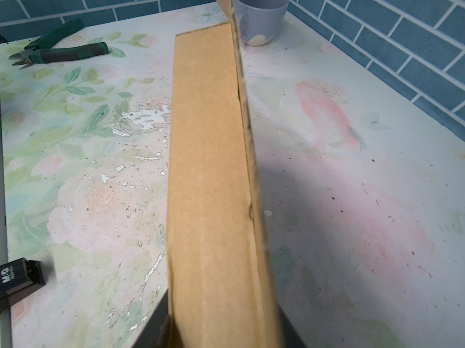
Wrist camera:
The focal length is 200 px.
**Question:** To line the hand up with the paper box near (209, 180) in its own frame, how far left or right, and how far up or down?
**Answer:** To line the gripper up with the paper box near (209, 180) in its own frame, it should move 1 mm left and 49 mm up.

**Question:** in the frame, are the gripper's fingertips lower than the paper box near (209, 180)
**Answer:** Yes.

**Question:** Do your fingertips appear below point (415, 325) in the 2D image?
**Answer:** No.

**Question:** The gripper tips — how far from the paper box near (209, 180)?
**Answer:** The fingertips are 52 mm from the paper box near (209, 180).

